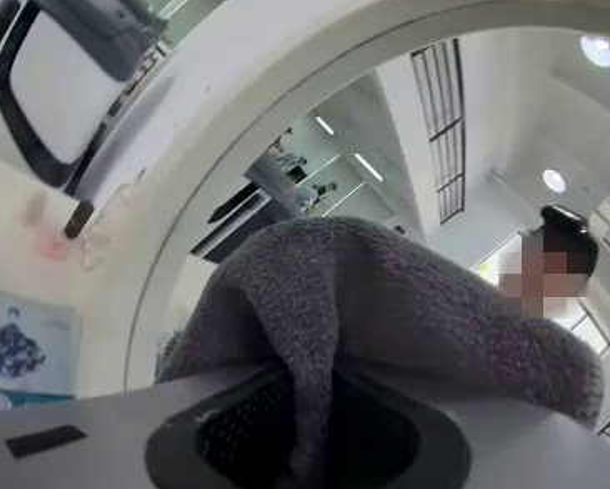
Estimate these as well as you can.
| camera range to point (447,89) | 2.893m. |
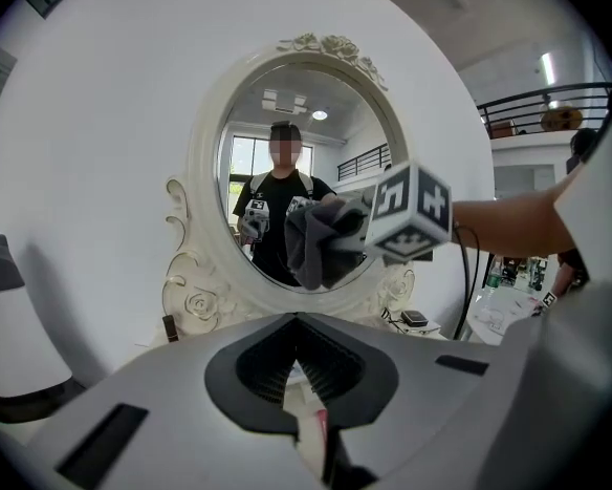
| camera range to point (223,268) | 0.262m. |
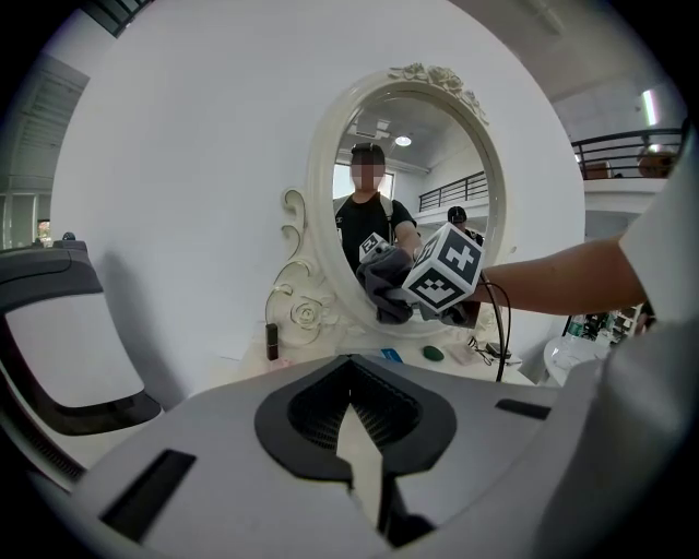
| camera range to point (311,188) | 0.266m. |
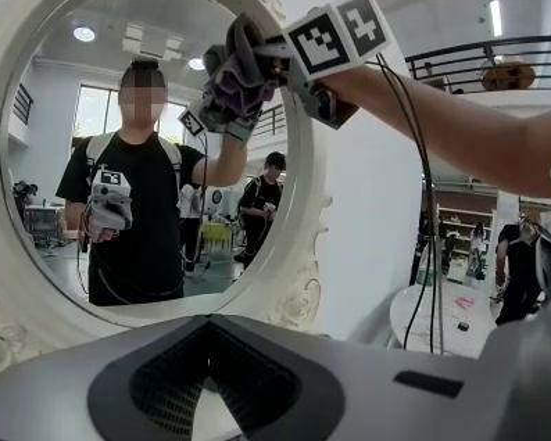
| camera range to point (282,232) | 0.401m. |
